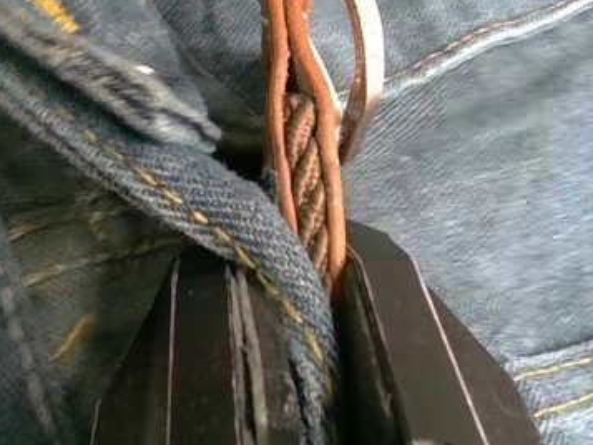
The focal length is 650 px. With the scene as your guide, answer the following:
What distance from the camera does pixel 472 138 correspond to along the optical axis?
128 mm

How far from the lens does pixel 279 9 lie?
8.4cm

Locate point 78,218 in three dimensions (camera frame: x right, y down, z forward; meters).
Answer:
(-0.033, -0.001, 0.096)

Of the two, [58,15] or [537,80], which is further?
[537,80]

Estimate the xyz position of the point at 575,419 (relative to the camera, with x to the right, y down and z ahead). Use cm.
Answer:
(4.6, 3.3, 11.4)

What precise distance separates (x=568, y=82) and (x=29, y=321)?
4.66 inches

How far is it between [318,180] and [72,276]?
1.55 inches

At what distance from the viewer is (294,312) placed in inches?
2.80

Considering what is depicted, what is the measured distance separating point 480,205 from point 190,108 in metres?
0.064

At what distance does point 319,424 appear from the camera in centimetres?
6.8

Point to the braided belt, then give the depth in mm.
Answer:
(311,181), 80 mm

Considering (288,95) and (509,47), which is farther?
(509,47)

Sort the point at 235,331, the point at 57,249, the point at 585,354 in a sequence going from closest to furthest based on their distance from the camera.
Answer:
the point at 235,331 < the point at 57,249 < the point at 585,354

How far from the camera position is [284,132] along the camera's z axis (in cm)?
8.2

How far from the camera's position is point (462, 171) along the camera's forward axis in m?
0.125

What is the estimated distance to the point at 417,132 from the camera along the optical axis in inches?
4.91

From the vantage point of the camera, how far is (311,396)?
2.71 inches

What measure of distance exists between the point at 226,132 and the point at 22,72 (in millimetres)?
29
